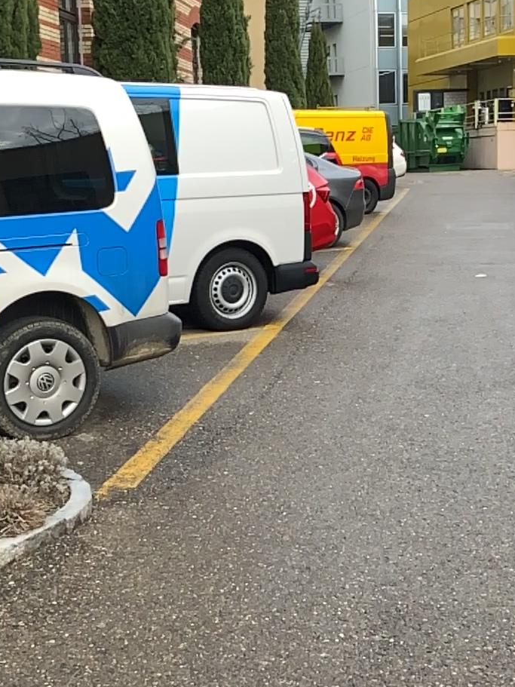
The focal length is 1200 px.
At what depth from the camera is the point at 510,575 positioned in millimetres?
4116

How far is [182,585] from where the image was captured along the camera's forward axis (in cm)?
411

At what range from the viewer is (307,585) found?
4082 mm

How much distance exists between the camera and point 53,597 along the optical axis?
4016mm

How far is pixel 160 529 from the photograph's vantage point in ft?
15.3

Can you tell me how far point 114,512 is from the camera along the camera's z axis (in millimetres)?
4845

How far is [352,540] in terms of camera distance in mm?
4481
